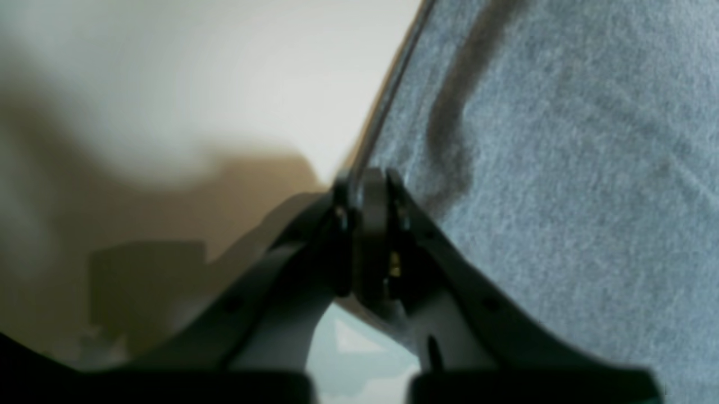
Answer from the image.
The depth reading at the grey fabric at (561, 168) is 16 cm.
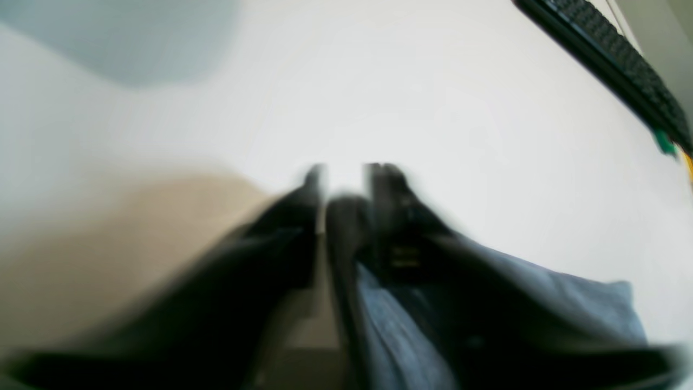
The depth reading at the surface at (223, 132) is 16 cm.
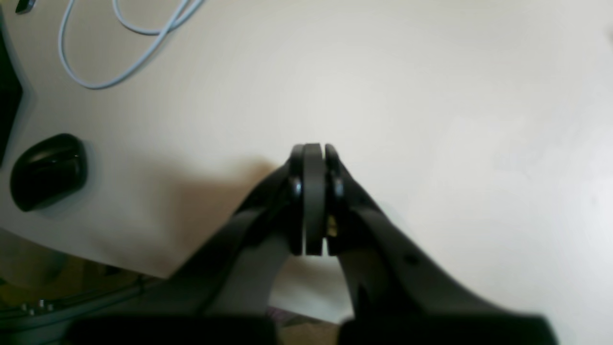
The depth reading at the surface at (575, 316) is 12 cm.
